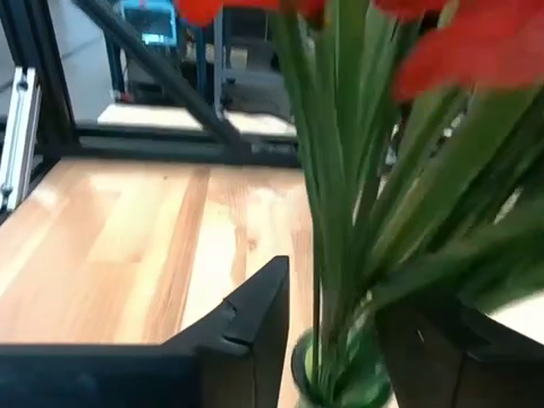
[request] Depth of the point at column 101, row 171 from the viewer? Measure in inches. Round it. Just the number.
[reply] 18
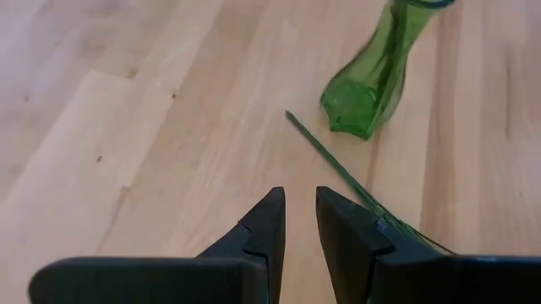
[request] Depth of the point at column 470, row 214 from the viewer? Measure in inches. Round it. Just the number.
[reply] 9
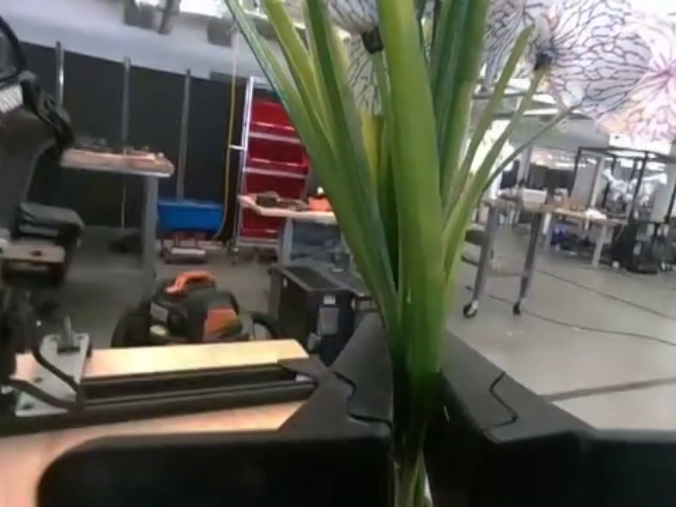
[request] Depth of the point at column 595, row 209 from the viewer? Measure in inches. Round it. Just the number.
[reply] 183
